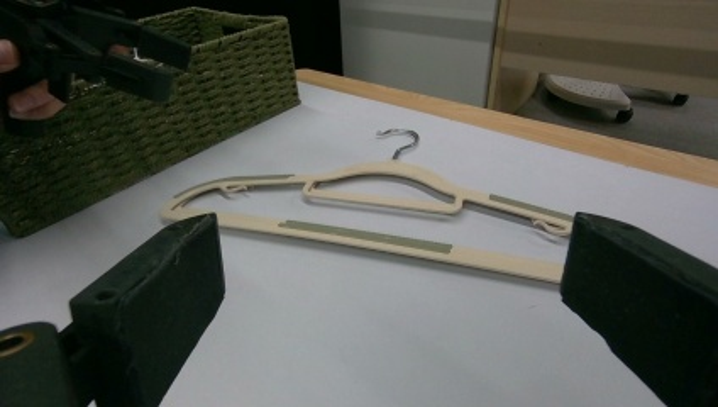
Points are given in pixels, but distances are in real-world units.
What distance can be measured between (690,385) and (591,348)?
192 mm

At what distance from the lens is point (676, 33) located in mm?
1071

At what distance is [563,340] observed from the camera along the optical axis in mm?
232

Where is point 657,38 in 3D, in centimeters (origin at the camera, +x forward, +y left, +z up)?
(110.3, -90.4, 49.8)

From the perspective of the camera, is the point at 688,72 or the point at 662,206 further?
the point at 688,72

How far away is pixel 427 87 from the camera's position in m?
1.649

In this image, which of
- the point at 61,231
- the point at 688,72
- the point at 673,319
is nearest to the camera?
the point at 673,319

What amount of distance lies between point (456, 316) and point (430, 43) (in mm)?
1497

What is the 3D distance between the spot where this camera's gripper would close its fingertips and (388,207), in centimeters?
24.0

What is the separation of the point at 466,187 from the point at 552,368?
0.615 ft

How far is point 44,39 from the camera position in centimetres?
23.8

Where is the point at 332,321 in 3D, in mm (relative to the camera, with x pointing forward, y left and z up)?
(257, 18, -83)

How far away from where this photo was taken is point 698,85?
3.606 feet

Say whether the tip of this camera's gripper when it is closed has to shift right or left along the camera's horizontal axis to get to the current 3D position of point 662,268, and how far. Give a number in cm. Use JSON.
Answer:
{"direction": "right", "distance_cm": 4.7}

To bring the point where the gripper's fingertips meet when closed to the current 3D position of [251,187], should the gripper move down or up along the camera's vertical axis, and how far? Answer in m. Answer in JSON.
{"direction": "up", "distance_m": 0.024}

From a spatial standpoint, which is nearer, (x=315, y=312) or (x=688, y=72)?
(x=315, y=312)

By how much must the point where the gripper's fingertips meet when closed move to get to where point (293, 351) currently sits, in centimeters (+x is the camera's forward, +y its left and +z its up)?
(12.9, 5.1, -9.1)

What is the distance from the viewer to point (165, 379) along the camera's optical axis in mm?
68

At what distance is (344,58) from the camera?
71.51 inches

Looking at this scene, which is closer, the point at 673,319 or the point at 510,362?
the point at 673,319

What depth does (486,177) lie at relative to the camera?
37.6 cm

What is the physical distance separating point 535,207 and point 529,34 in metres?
1.259

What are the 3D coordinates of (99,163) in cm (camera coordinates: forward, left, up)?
(38.6, 27.4, 4.2)

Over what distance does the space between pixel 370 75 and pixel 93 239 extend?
1.610 metres

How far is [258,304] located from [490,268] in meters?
0.177

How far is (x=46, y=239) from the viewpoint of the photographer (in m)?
0.355

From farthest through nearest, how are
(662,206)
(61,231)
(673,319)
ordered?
(61,231) > (662,206) > (673,319)
